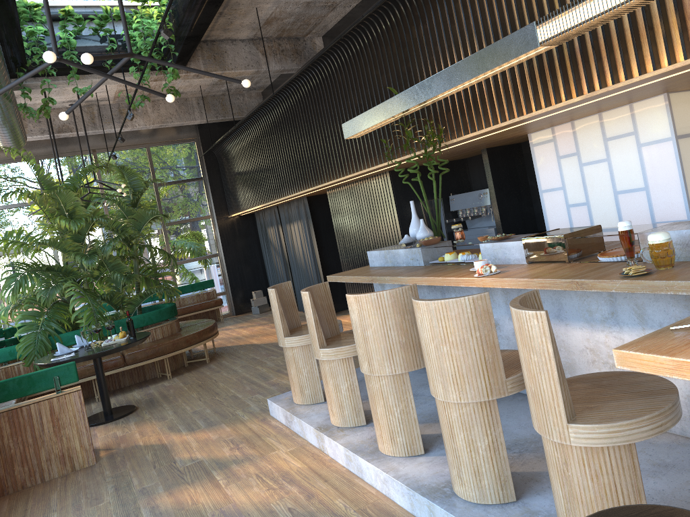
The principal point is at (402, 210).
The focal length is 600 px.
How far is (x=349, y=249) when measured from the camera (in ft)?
29.0

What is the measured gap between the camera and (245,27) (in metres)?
8.36

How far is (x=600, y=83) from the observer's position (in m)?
3.82

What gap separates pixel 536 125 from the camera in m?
5.18

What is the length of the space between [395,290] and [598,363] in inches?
49.0

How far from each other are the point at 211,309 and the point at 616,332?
388 inches

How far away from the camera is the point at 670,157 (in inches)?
183

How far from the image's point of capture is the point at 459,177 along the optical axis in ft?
26.1

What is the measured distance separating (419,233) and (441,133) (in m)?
0.91

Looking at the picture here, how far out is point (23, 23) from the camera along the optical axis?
7.07m

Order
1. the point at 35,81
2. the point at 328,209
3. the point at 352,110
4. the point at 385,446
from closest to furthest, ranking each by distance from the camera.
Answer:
the point at 385,446
the point at 352,110
the point at 35,81
the point at 328,209

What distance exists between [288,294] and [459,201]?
2.98 metres

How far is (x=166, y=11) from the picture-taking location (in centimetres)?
434

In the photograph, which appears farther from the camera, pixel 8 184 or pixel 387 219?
pixel 8 184

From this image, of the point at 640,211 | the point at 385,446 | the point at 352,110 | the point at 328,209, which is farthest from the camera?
the point at 328,209

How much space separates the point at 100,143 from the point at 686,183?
1066 centimetres

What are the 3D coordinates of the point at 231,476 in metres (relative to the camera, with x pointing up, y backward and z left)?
(-1.80, -4.04, 1.15)

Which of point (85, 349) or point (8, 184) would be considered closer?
point (85, 349)

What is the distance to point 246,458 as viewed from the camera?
4.31 metres

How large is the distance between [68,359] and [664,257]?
5.42 m

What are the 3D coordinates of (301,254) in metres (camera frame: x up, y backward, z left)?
(-0.78, -10.53, 1.77)

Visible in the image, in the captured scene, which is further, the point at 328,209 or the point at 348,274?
the point at 328,209

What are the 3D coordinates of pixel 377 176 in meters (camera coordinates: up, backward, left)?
(0.44, -7.71, 0.32)
